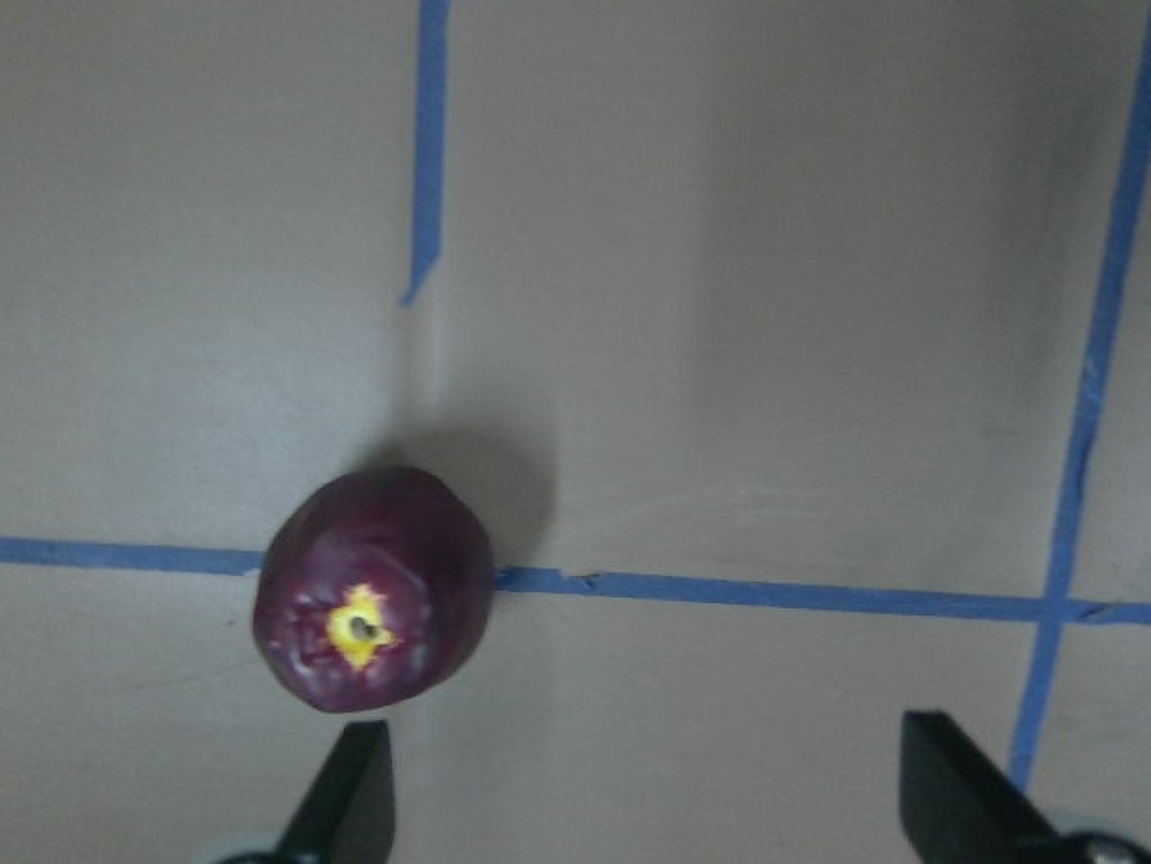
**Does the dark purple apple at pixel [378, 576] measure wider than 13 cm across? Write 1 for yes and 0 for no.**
0

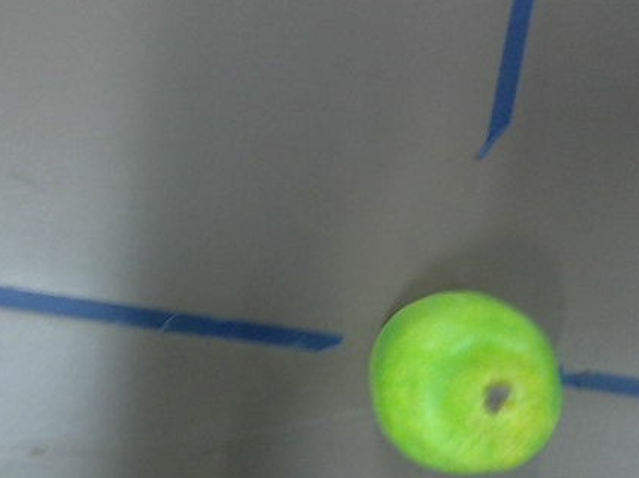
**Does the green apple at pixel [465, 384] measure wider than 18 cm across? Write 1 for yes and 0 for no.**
0

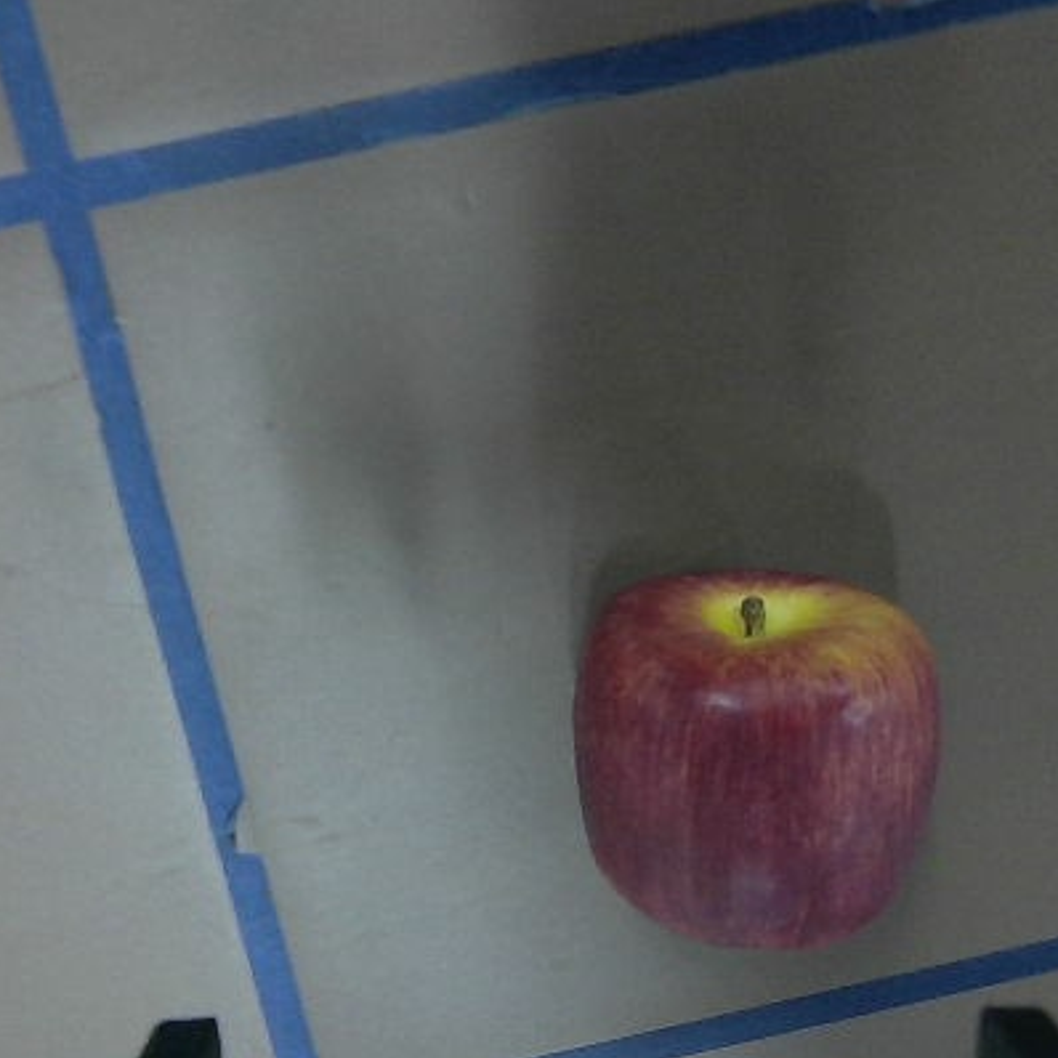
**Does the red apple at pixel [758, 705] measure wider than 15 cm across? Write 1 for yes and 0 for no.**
0

